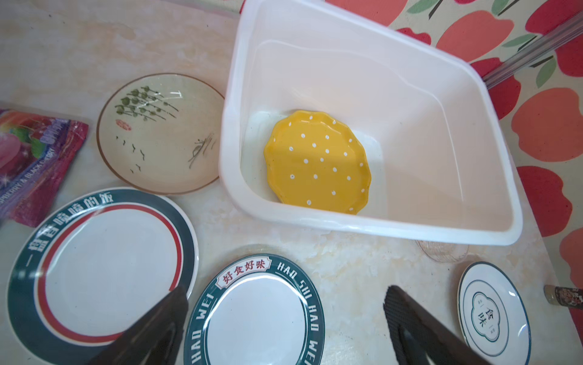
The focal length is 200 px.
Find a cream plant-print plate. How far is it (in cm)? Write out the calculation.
Location: (158, 124)
Edge pixels: (154, 193), (163, 73)
Apparent span = sqrt((163 - 154)^2 + (193 - 73)^2) = 120 px
True span: about 17.2 cm
Depth = focal length * true span / apparent span = 200 * 17.2 / 120 = 28.7 cm
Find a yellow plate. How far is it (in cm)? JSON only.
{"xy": [318, 172], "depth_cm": 34.8}
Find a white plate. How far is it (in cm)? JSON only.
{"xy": [495, 325], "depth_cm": 38.5}
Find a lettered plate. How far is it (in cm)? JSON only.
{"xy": [258, 316], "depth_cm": 28.1}
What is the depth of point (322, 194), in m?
0.338
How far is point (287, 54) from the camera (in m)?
0.284
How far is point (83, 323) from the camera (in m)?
0.225
